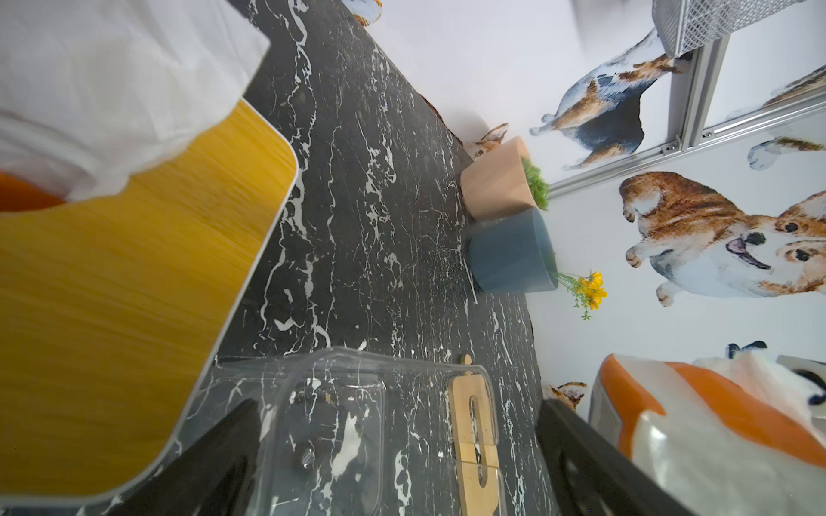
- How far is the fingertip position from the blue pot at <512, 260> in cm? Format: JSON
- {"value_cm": 40.9}
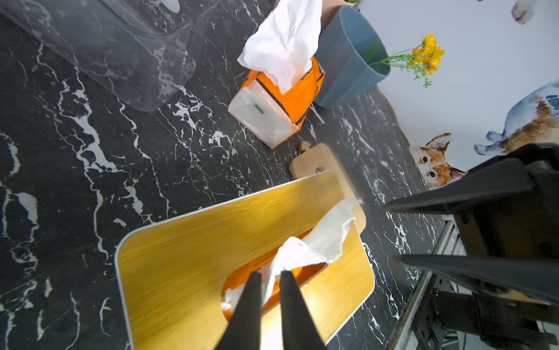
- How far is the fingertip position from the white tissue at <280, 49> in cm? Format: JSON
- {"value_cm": 26.4}
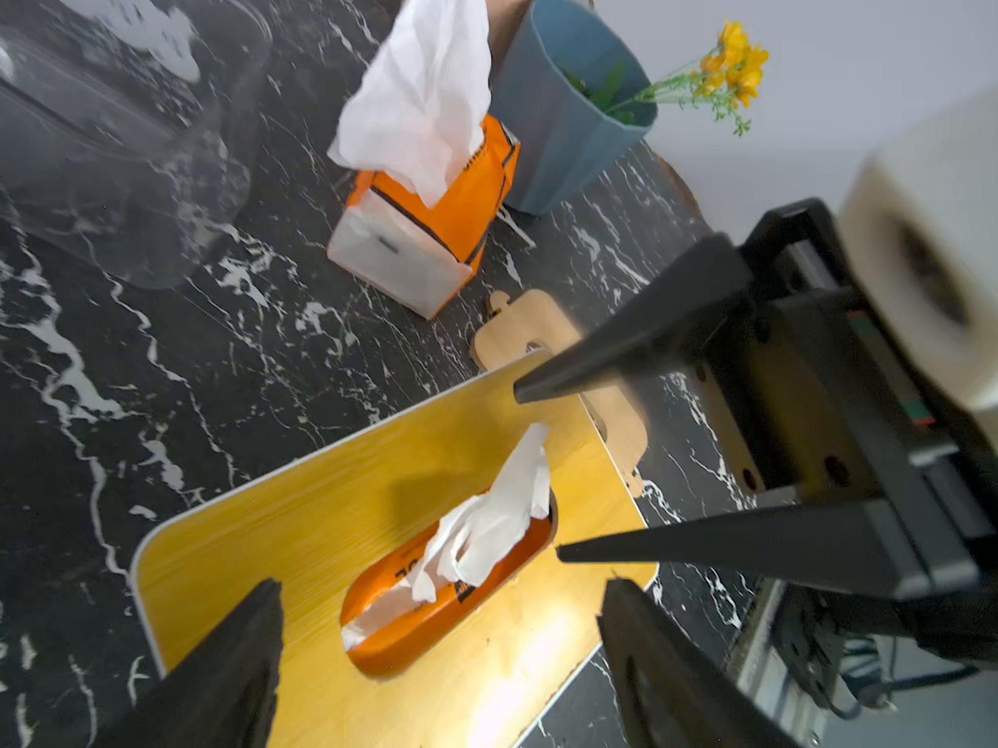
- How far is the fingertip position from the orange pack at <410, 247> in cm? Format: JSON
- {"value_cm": 21.8}
